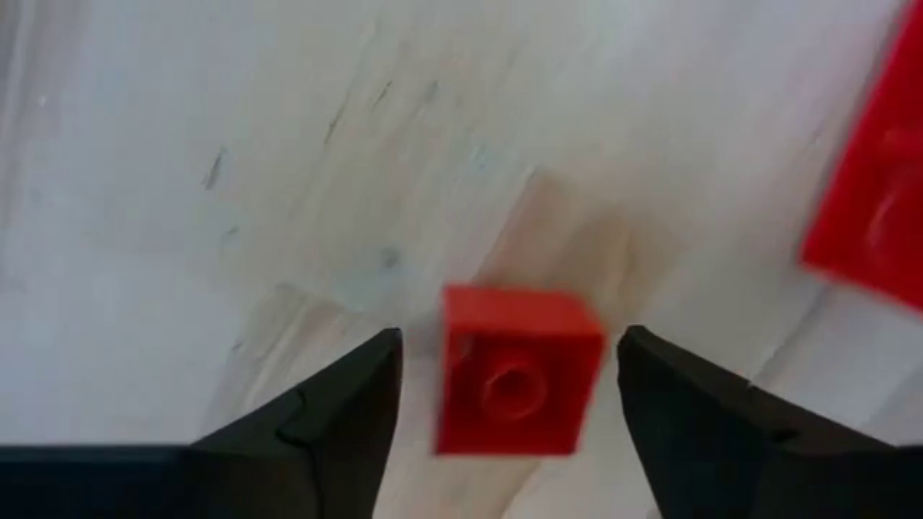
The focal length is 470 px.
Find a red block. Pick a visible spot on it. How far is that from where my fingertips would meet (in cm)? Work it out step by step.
Where the fingertips would meet: at (508, 345), depth: about 11.0 cm
Red block: at (524, 333), depth: about 9.2 cm
Ahead = object depth - fingertip depth = 9.2 - 11.0 = -1.8 cm
Right of the fingertips: about 0.1 cm
Down from the fingertips: about -0.5 cm
Straight-line distance = sqrt(ahead^2 + right^2 + down^2) = sqrt((-1.8)^2 + 0.1^2 + (-0.5)^2) = 1.9 cm
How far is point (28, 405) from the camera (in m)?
0.11
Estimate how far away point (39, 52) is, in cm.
8.3
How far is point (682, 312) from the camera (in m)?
0.12
